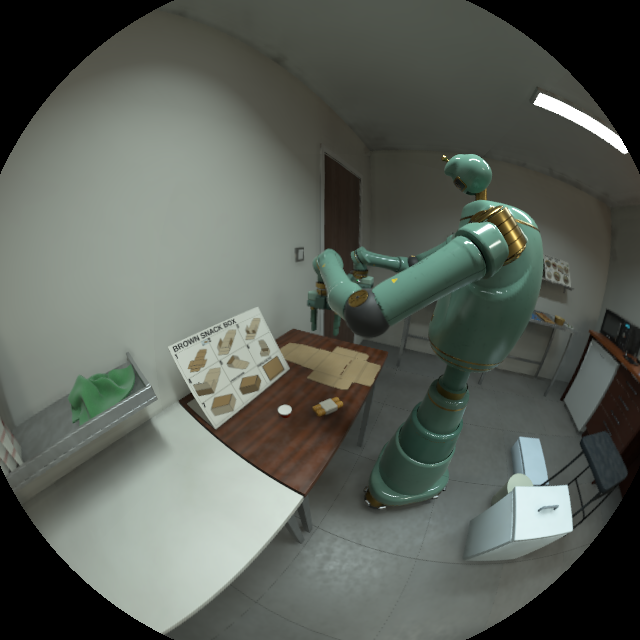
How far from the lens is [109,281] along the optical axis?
389 mm

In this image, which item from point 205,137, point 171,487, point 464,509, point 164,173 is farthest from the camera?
point 464,509

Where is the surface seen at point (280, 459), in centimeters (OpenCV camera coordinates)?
(-10.9, 38.6, 49.2)

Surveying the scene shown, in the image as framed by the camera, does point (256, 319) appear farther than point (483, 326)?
Yes

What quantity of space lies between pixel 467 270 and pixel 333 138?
5.413 feet

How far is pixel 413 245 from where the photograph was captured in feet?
7.088

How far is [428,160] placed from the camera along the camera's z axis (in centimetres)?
168.5

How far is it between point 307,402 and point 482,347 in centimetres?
58.7

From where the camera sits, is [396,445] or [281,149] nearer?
[396,445]

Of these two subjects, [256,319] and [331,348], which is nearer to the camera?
[256,319]

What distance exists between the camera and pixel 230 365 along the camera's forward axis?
68.9 centimetres

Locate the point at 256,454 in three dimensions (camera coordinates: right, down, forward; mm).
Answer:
(-180, 382, 500)

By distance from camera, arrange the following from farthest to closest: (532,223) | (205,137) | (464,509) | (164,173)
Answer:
(464,509)
(205,137)
(164,173)
(532,223)

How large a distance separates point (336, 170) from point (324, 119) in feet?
1.465

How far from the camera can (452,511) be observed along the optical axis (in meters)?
0.719

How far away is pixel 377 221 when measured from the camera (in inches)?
89.16

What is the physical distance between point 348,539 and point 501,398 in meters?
1.979

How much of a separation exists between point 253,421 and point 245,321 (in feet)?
1.251

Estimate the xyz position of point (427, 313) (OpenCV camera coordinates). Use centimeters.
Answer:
(130.0, -7.9, 233.8)

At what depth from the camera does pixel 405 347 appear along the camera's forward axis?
262.3 cm

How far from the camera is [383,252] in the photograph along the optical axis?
7.765 ft

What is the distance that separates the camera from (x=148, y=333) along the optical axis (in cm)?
53.8

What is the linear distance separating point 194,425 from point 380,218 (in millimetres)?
2546
